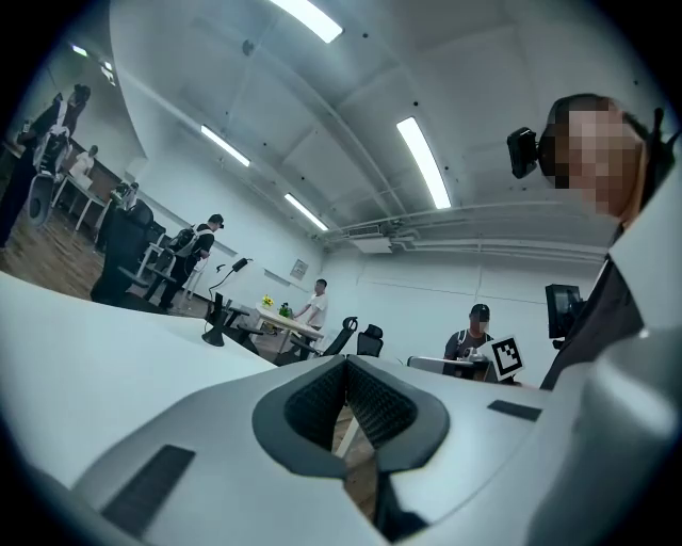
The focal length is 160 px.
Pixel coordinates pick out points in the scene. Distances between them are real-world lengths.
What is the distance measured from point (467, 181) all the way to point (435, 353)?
9.236 feet

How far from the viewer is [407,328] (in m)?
2.75

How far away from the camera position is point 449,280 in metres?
2.62

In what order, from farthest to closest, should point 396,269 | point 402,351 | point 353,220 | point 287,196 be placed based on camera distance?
point 353,220 → point 396,269 → point 287,196 → point 402,351

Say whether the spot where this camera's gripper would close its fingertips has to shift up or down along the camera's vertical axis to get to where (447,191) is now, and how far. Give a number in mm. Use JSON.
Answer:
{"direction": "up", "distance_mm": 1095}

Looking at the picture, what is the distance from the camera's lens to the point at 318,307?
9.045 feet

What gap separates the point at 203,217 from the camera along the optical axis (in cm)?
301.2

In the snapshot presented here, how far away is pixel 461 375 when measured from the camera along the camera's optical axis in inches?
7.80

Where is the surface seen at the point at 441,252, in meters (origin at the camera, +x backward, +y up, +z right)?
(-2.950, 0.487, 1.984)

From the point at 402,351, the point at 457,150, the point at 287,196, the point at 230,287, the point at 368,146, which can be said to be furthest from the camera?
the point at 287,196

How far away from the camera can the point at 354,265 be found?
4.36 m

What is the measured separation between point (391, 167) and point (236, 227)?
379.7 centimetres

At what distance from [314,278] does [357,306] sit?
2076 mm

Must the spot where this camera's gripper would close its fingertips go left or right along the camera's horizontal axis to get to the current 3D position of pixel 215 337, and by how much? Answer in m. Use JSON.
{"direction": "left", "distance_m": 0.524}

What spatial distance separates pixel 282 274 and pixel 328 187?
8.830 feet

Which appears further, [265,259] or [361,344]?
[265,259]

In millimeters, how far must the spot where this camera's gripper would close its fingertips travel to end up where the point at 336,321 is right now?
3898

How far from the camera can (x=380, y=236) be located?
10.726 feet

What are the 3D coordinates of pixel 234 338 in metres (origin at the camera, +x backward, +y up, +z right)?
(-1.358, -0.617, -1.074)

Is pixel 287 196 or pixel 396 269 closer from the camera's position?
pixel 287 196

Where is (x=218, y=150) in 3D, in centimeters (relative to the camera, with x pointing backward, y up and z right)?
(-261.0, 292.0, -289.7)

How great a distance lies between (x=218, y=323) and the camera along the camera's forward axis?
1.782 ft

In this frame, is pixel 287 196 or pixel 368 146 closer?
pixel 368 146

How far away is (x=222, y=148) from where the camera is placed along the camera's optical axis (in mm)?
2602

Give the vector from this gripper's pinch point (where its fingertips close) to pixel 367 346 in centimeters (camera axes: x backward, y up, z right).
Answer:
(-238.9, -109.2, 37.6)

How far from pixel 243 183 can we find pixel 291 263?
8.557 feet

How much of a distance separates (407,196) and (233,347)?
3384 mm
